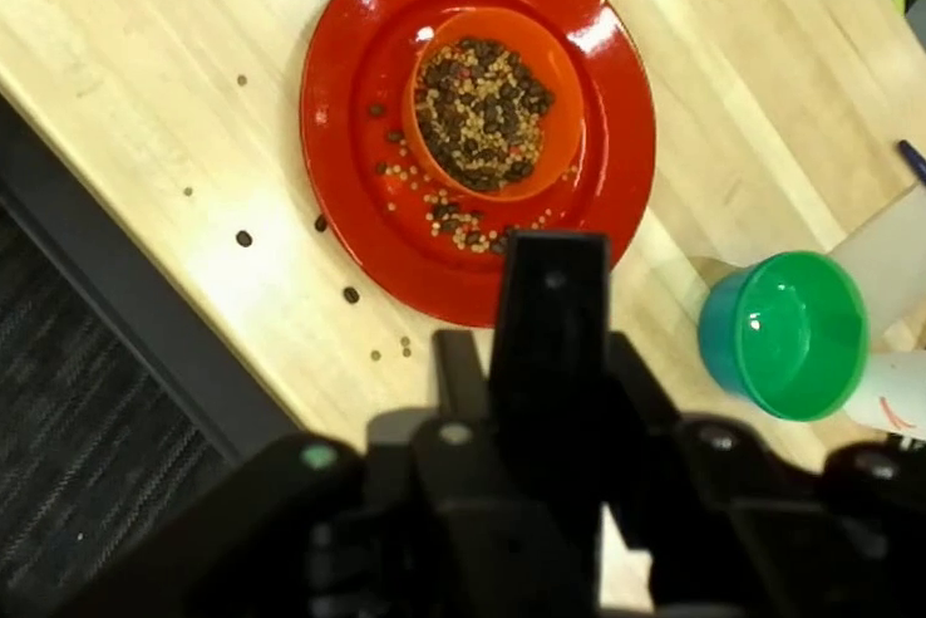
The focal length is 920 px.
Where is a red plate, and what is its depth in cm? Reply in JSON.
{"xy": [349, 202], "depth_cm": 56.6}
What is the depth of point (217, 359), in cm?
158.3
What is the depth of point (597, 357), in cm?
15.0
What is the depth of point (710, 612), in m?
0.10
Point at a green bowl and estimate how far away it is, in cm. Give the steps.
Pixel: (802, 336)
Endpoints: (710, 374), (865, 309)
Span in the image = √((865 − 710)² + (374 − 309)²) = 168 px
Physical span ≈ 12.4 cm
Depth = focal length × physical span ÷ span in the image = 920 × 12.4 ÷ 168 = 67.9 cm
